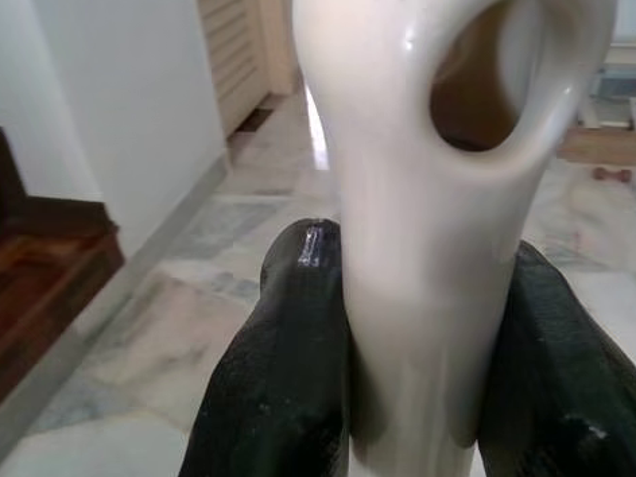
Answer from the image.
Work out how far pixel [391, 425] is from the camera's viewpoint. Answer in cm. 7.6cm.
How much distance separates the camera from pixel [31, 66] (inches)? 39.5in from the camera.
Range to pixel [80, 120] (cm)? 106.6cm or so.
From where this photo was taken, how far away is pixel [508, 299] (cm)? Maybe 7.3cm.
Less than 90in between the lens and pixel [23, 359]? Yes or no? yes
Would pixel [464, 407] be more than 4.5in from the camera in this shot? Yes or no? no
